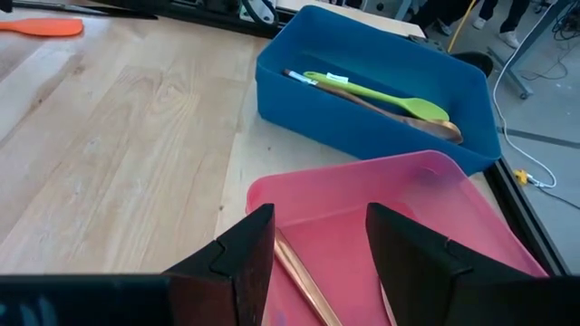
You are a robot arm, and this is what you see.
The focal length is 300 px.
Starting from the current fingertip position, how should the arm move in the gripper frame to reach the copper utensil at (286, 256) (mm)? Use signs: + is right and up and forward. -14, -94, 97
Tell me whether the green spoon at (426, 111) sits left of the fingers. True or false? False.
What is the lateral distance, with direction, from the gripper tips to the pink bin at (418, 182) (mm)? Count right as positive. 108
How far in the gripper's pointing direction does the pink bin at (418, 182) lie beyond the fingertips (mm)? 156
What is the depth gap between the gripper fingertips and the green spoon at (426, 111), along the approach direction only (mm)? 286
